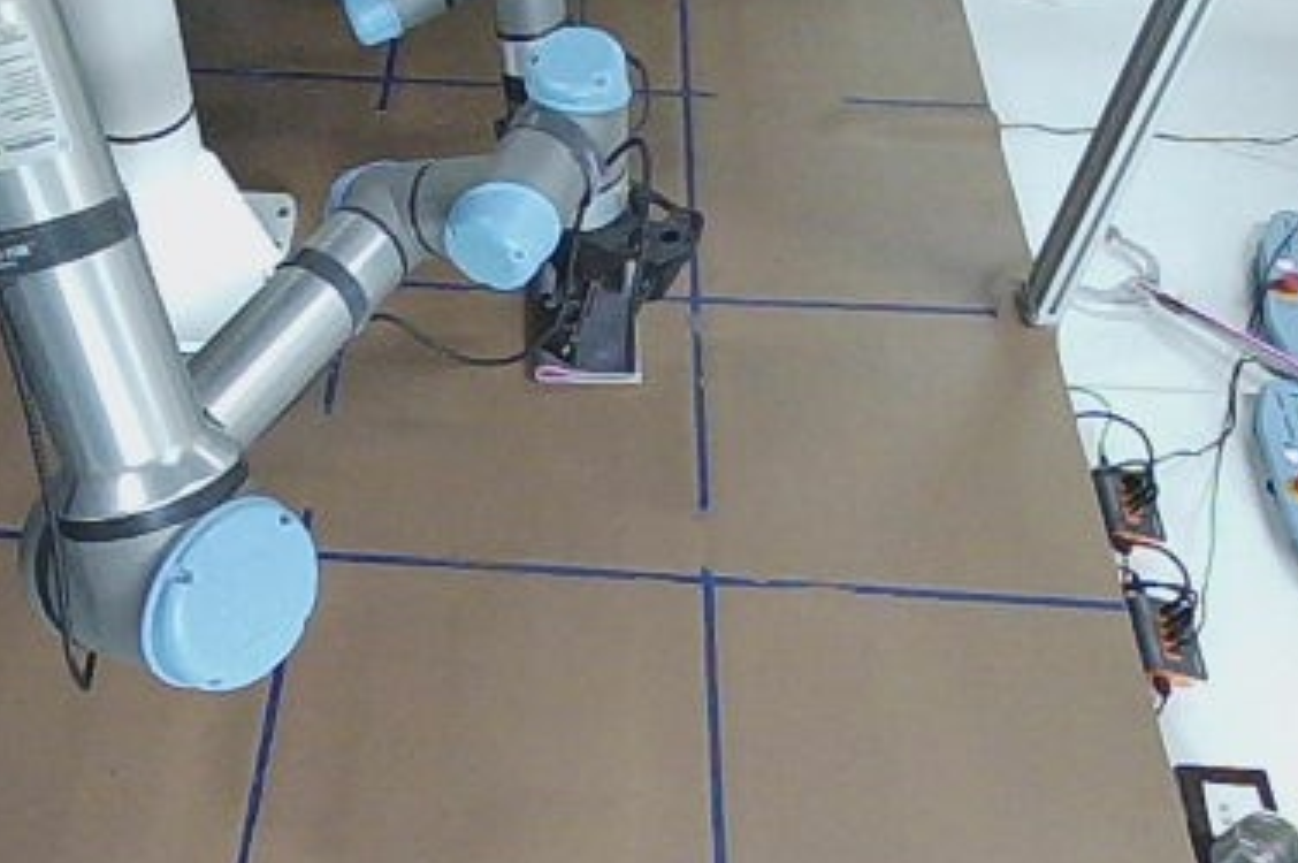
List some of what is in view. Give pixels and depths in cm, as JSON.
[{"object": "metal cup", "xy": [1254, 854], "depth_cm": 107.9}]
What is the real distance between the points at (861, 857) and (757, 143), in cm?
97.8
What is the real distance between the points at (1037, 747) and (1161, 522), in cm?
41.3
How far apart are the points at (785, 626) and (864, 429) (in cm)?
27.8
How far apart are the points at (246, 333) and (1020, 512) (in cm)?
80.5
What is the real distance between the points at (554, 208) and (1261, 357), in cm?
107.2
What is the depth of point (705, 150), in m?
1.62
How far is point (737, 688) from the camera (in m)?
1.17
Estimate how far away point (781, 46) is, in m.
1.76
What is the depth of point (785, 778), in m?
1.11
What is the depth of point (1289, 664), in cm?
130.5
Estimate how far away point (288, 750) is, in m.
1.13
